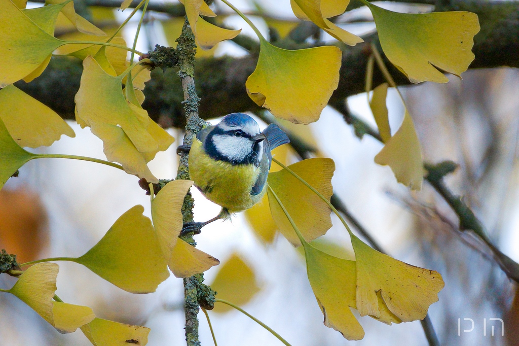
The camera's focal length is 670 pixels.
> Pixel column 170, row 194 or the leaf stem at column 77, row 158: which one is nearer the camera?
pixel column 170, row 194
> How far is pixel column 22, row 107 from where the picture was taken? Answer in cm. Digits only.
30.6
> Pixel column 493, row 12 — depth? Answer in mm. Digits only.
427
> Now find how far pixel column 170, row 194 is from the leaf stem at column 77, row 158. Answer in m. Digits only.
0.066
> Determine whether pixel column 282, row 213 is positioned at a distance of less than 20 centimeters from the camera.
No.
